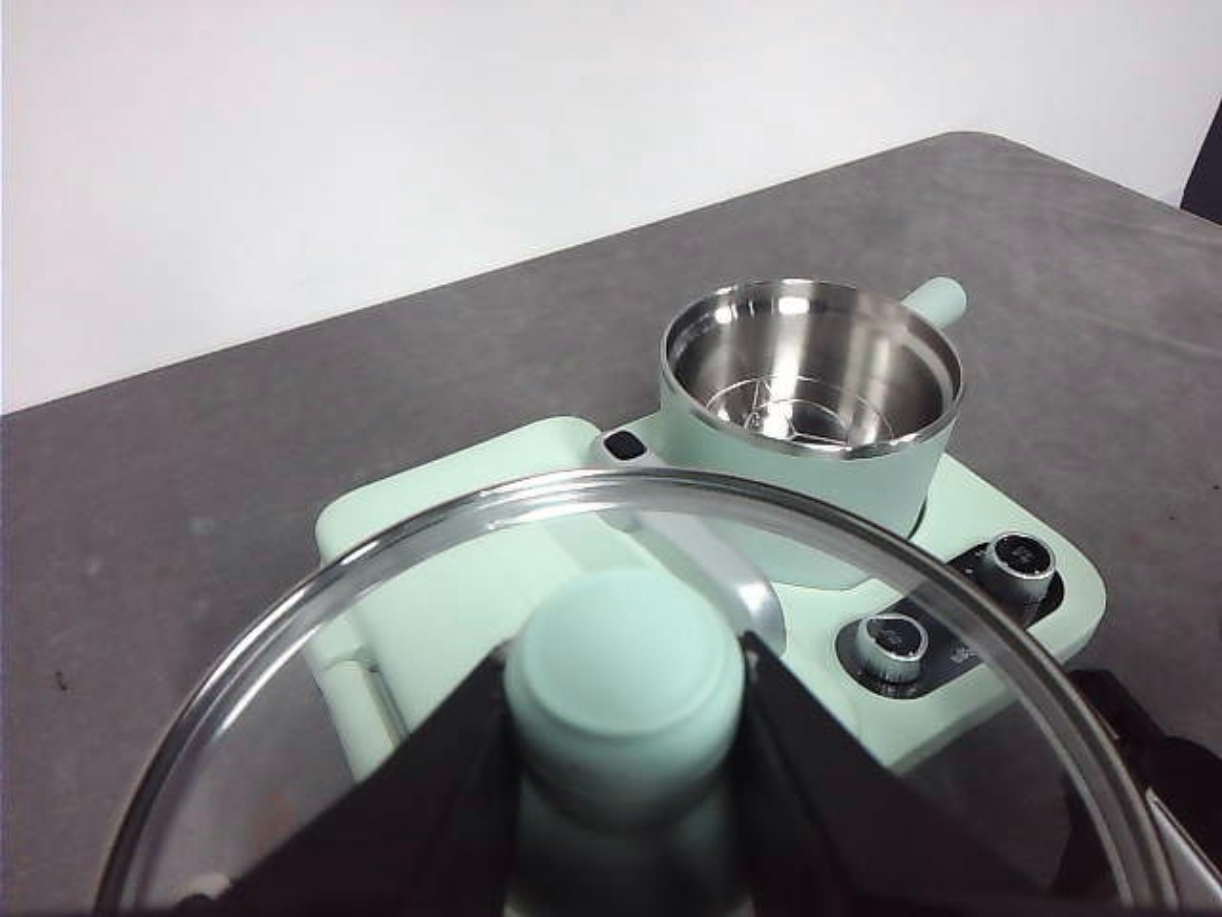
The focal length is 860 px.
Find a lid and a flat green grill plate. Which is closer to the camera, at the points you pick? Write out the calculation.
Lid: pixel (631, 507), depth ≈ 20.1 cm
Flat green grill plate: pixel (478, 610), depth ≈ 27.4 cm
Depths: 20.1 < 27.4
Closer to the camera: lid
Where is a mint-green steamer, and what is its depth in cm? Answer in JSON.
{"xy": [810, 383], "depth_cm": 51.9}
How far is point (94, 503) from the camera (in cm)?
57.9
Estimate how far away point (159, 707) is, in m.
0.46
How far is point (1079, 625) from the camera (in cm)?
43.6
